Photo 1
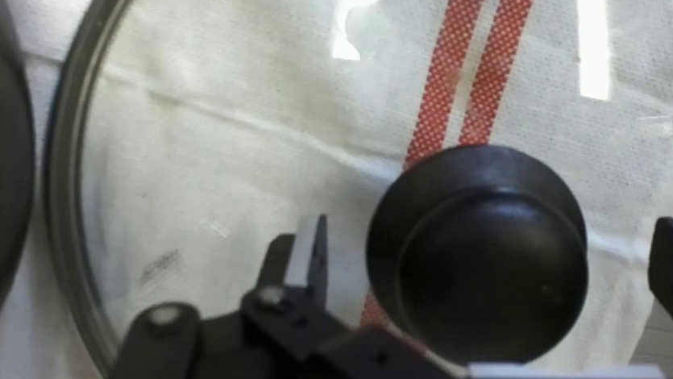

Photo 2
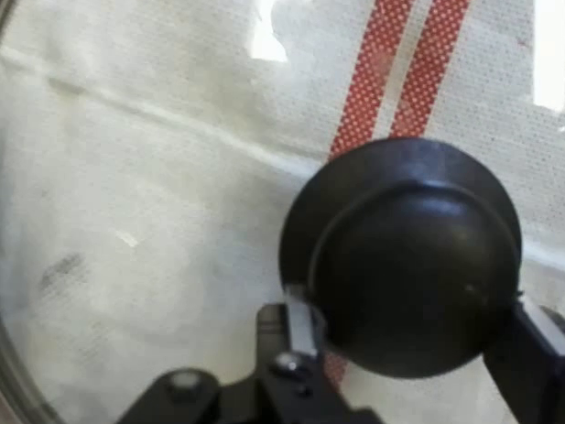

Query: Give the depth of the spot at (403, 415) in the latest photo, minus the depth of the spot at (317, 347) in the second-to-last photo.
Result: 4.8 inches
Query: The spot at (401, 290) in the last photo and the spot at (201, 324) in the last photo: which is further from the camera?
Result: The spot at (201, 324) in the last photo
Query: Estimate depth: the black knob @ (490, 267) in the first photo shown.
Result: 5.5 inches
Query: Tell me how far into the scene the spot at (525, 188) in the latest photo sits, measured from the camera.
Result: 7.9 inches
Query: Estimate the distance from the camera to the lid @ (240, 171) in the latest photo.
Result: 8.0 inches
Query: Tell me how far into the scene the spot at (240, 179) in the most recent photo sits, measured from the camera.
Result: 8.0 inches
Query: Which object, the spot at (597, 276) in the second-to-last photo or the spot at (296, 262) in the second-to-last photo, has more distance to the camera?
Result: The spot at (597, 276) in the second-to-last photo
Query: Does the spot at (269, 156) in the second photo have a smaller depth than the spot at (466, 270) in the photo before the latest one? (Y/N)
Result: N
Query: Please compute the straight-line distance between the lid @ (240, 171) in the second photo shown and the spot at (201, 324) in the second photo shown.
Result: 2.0 inches
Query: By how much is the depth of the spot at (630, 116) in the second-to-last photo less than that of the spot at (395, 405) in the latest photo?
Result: 1.4 inches
